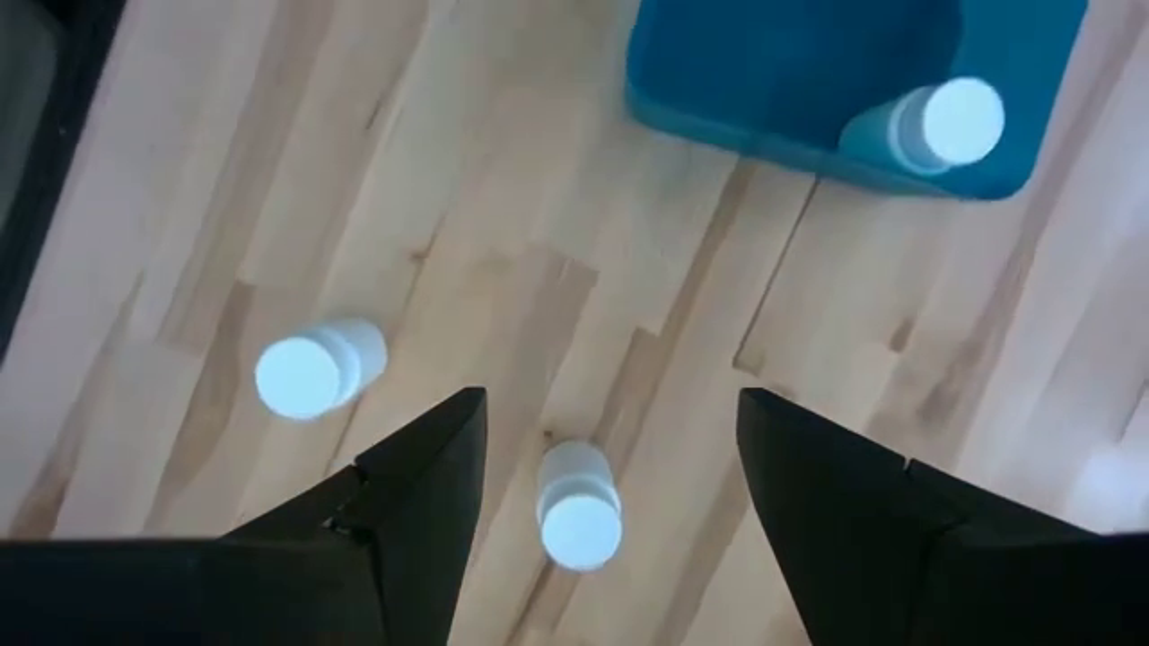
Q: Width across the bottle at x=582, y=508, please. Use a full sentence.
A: The breadth of the bottle at x=582, y=508 is about 3.8 cm.
